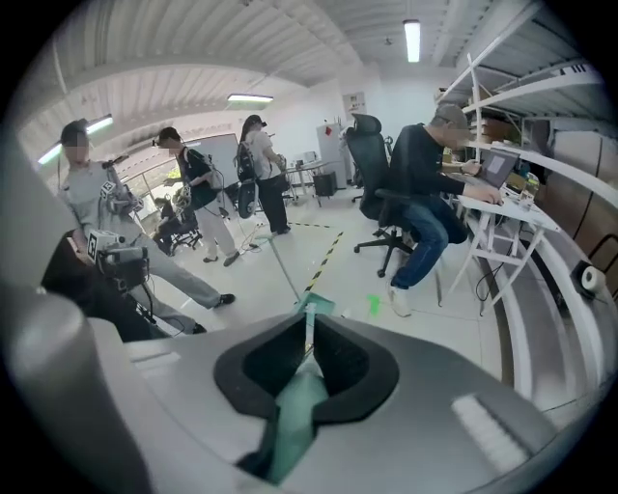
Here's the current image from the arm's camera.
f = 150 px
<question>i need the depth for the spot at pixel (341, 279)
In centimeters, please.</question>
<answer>It's about 125.2 cm away.</answer>
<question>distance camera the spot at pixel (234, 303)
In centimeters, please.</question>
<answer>125.8 cm.</answer>
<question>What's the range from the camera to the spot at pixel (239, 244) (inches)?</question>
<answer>About 87.5 in from the camera.</answer>
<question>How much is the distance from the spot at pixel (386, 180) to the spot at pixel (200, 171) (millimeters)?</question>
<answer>About 1675 mm apart.</answer>
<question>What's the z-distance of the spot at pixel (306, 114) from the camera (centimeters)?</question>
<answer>307.8 cm.</answer>
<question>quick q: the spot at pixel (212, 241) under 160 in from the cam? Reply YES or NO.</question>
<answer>YES.</answer>
